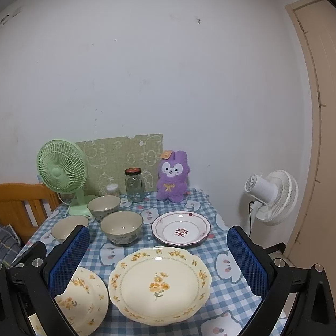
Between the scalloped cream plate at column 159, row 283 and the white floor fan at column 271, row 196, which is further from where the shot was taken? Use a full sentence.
Comparing the white floor fan at column 271, row 196 with the scalloped cream plate at column 159, row 283, the object at greater depth is the white floor fan.
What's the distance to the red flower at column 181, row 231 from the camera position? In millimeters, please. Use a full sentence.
The red flower at column 181, row 231 appears at a camera distance of 490 millimeters.
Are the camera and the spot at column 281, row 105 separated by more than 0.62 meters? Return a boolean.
true
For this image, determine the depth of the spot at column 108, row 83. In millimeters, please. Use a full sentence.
The spot at column 108, row 83 has a depth from the camera of 643 millimeters.
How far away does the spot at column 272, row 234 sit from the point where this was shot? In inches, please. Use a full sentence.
The camera sees the spot at column 272, row 234 at a depth of 41.5 inches.
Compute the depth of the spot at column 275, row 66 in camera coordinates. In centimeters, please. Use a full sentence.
The estimated depth of the spot at column 275, row 66 from the camera is 70.7 centimeters.
